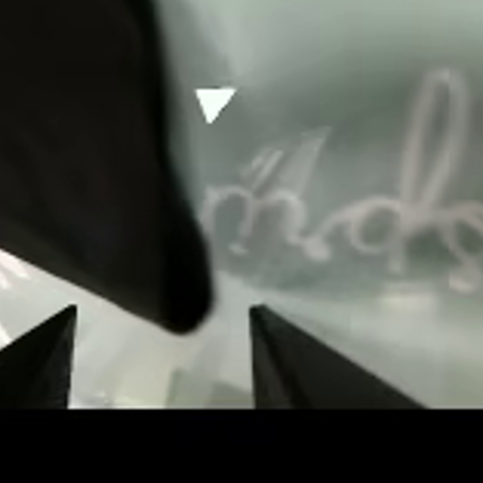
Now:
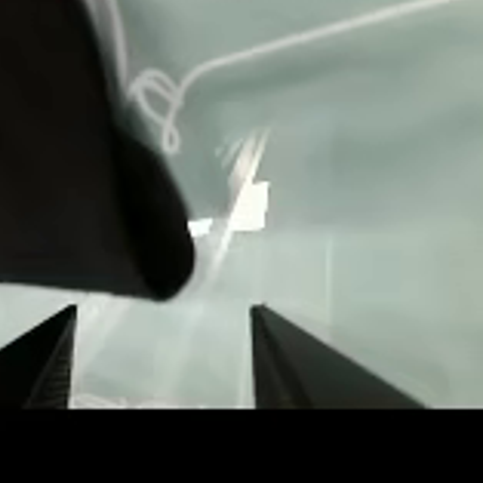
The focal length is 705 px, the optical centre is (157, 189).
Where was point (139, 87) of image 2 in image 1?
moved
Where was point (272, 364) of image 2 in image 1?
on the gripper
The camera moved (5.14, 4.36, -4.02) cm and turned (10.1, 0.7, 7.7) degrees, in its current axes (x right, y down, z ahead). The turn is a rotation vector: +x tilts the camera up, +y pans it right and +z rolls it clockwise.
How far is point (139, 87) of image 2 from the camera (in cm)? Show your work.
Match in image 1: it moved, so can't triangulate
Depth ≈ 18.8 cm
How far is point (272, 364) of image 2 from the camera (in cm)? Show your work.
Match in image 1: it moves with the camera, so can't triangulate
Depth ≈ 17.3 cm
